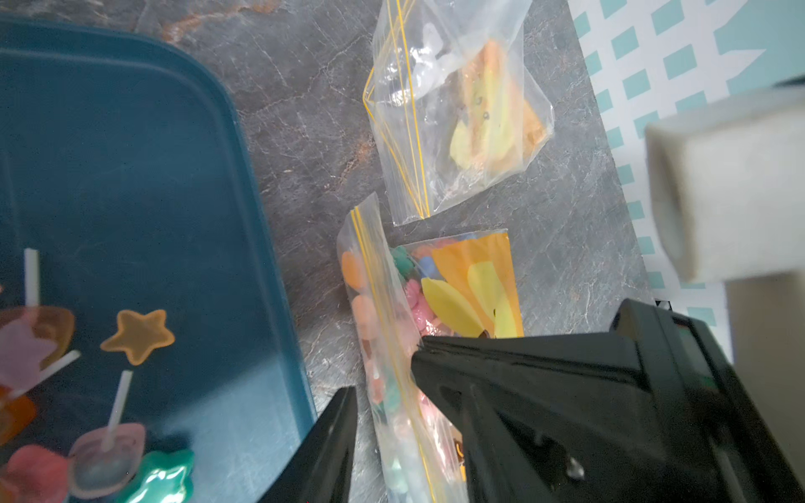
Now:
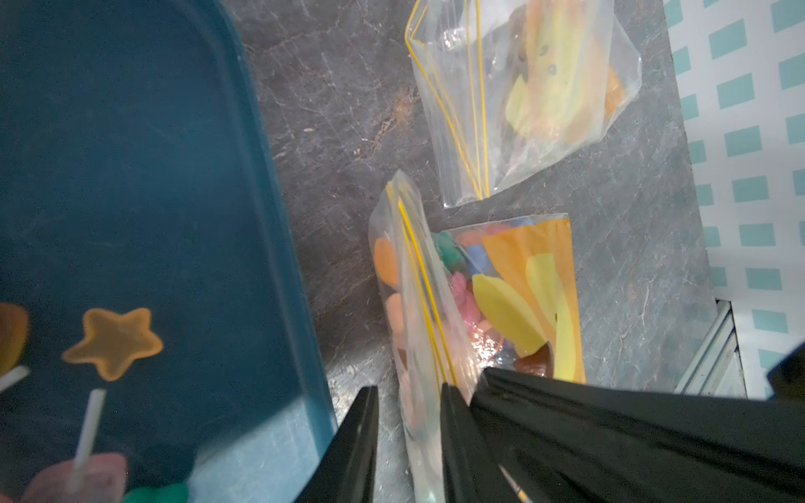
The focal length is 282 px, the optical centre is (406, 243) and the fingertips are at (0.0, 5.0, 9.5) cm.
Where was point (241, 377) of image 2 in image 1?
[234, 366]
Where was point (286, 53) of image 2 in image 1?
[270, 114]
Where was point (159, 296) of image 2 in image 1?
[172, 301]
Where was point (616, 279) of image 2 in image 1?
[558, 284]
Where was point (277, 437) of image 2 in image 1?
[264, 417]
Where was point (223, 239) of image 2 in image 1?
[221, 257]
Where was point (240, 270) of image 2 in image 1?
[234, 280]
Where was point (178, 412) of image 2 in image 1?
[185, 393]
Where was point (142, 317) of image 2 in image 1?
[160, 316]
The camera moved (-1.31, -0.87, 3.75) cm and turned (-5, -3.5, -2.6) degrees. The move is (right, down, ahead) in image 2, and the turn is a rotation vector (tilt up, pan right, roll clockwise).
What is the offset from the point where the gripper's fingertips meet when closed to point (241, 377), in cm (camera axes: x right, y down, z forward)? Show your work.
Same point in image 1: (234, 366)
Lens distortion: small
Without the rotation = (234, 366) rotated by (5, 3.5, 2.6) degrees = (257, 327)
Shift in y = 327 − 377 = -50 px
Pixels from centre = 327 − 243 = 84 px
Depth = (focal length × move down − pixels from centre × move ahead) / shift = (282 × (-0.87) − 84 × 3.75) / (-50) = (-245.34 − 315) / (-50) = -560.34 / (-50) = 11.2 cm
Right of the camera ≈ -6.6 cm
Down from the camera ≈ 5.0 cm
Offset = (right, down, depth) − fingertips = (-6.6, 5.0, 11.2) − (0.0, 5.0, 9.5) = (-6.6, 0.0, 1.7) cm
Would the fingertips close on that exact spot? no
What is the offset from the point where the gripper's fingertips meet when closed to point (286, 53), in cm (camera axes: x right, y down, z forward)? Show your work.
Same point in image 1: (270, 114)
Lens distortion: small
Without the rotation = (270, 114) rotated by (5, 3.5, 2.6) degrees = (292, 81)
Shift in y = 81 − 53 = 28 px
Pixels from centre = 81 − 243 = -162 px
Depth = (focal length × move down − pixels from centre × move ahead) / shift = (282 × (-0.87) − (-162) × 3.75) / 28 = (-245.34 − (-607.5)) / 28 = 362.16 / 28 = 12.9 cm
Right of the camera ≈ -5.5 cm
Down from the camera ≈ -8.1 cm
Offset = (right, down, depth) − fingertips = (-5.5, -8.1, 12.9) − (0.0, 5.0, 9.5) = (-5.5, -13.1, 3.4) cm
Would the fingertips close on that exact spot? no
